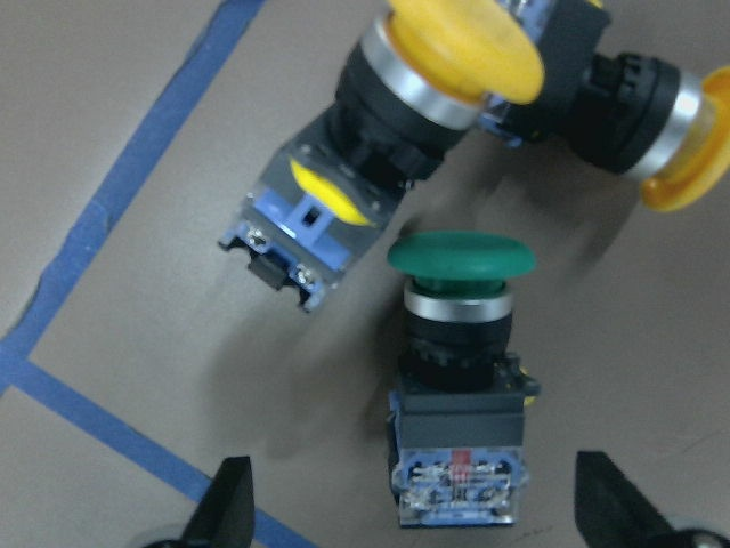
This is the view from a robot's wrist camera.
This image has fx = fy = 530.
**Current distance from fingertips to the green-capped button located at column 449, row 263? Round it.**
The green-capped button located at column 449, row 263 is 3 inches away.

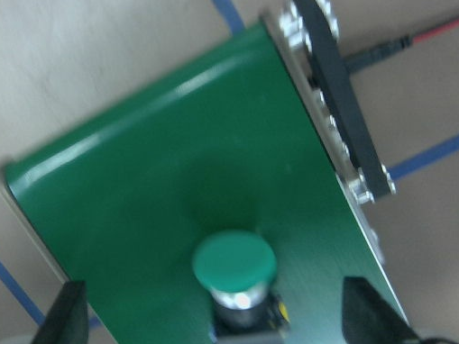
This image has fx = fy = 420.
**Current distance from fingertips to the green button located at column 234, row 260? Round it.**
The green button located at column 234, row 260 is 2 inches away.

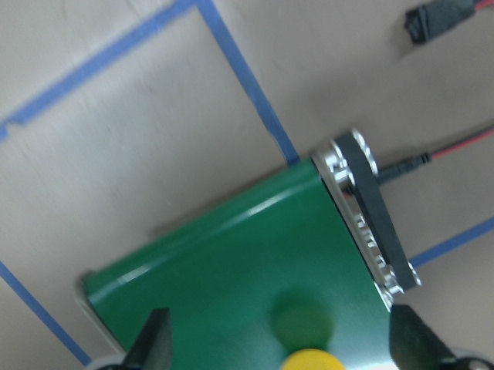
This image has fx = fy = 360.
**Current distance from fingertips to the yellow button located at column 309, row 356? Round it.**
The yellow button located at column 309, row 356 is 3 inches away.

